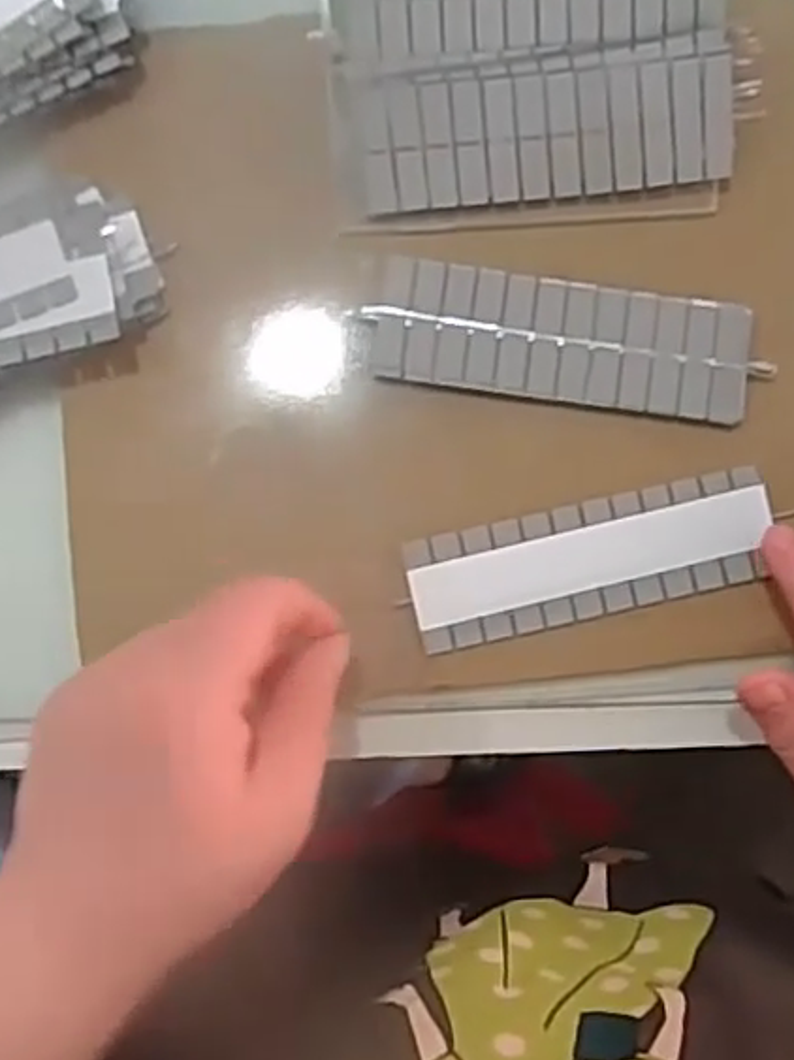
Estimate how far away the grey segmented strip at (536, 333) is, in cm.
38.6
